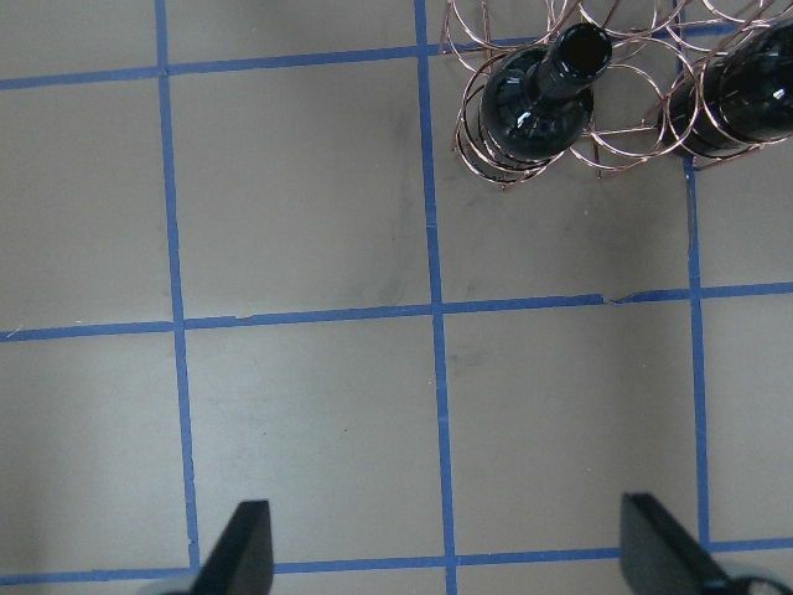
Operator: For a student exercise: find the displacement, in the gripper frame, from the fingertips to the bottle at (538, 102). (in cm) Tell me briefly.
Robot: I'd say 7.1 cm right, 15.8 cm up and 20.0 cm forward.
